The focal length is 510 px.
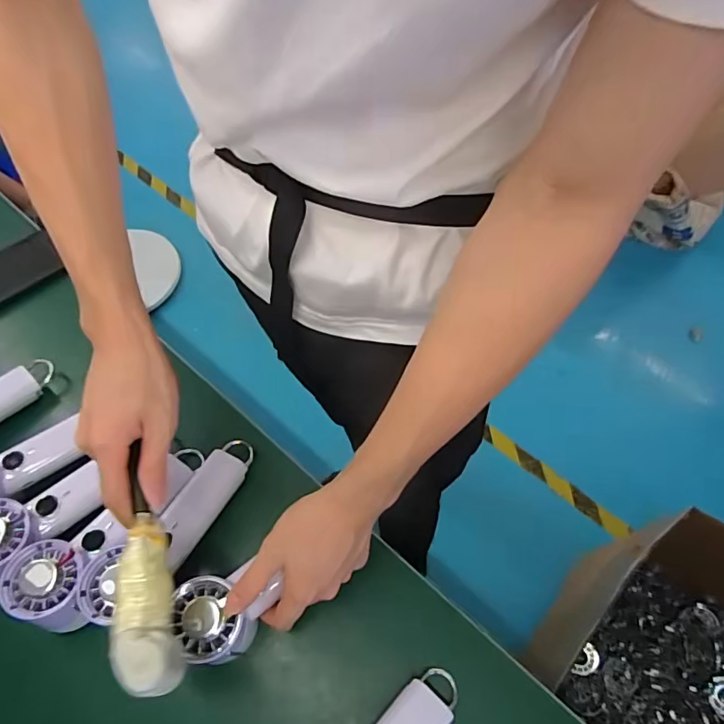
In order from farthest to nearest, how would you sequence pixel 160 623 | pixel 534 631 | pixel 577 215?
pixel 534 631 → pixel 160 623 → pixel 577 215

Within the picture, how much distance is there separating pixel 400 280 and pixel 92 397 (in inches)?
9.26

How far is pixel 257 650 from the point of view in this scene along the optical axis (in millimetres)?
420

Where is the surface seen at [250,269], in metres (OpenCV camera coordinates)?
(-0.095, -0.076, 0.447)

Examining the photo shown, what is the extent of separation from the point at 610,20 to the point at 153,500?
37.6 cm

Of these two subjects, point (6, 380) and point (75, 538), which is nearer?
point (75, 538)

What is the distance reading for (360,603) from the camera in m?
0.44

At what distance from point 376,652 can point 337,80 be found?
0.42m

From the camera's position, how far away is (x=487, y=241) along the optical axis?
1.038 ft

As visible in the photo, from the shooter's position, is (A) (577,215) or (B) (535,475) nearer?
(A) (577,215)

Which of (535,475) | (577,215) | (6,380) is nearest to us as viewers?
(577,215)

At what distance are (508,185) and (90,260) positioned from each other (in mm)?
279

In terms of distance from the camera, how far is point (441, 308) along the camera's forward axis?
34.0 cm

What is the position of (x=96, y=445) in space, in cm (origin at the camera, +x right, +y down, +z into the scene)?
(-18.7, 6.0, 35.5)

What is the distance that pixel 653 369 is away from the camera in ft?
6.83

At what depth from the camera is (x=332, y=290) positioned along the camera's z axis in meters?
0.40

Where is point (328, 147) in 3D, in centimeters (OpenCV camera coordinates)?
(-2.1, -12.8, 33.0)

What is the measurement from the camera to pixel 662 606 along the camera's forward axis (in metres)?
0.95

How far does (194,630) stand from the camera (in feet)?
1.21

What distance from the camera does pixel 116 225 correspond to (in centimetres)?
38.0

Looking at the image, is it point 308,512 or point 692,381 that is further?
point 692,381

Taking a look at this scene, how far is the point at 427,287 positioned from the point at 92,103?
263mm

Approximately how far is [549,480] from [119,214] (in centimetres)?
122.4
